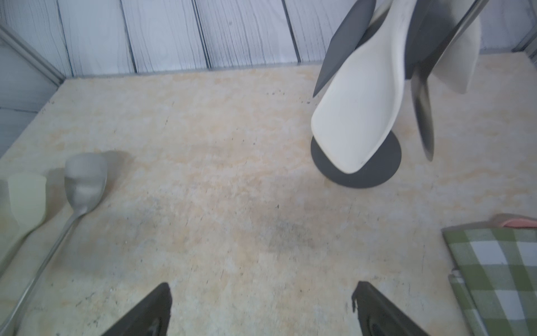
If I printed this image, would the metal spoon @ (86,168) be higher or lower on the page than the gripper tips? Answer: Higher.
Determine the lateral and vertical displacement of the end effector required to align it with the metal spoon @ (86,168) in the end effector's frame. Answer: 12.9 inches to the left, then 1.9 inches down.
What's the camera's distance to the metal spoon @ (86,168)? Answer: About 13.4 inches.
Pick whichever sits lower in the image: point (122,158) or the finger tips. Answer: The finger tips.
